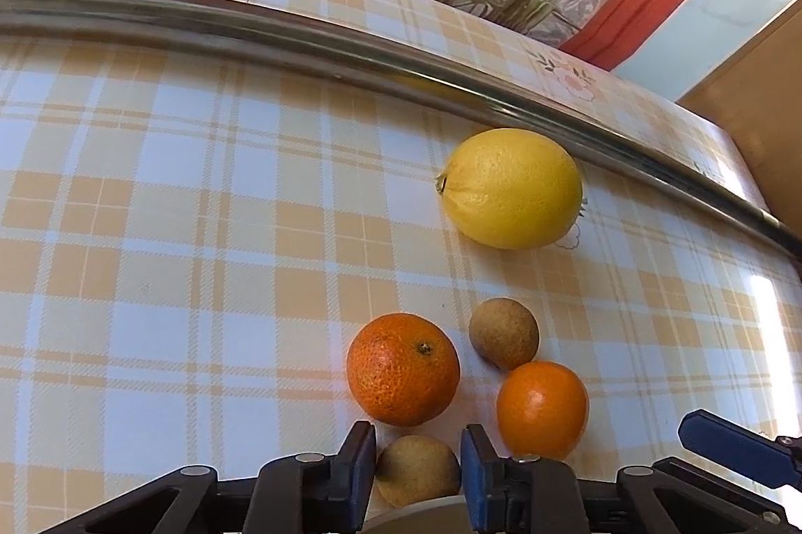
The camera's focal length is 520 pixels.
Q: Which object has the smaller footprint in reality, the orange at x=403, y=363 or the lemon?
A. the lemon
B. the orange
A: B
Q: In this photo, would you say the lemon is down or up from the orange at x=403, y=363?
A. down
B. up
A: B
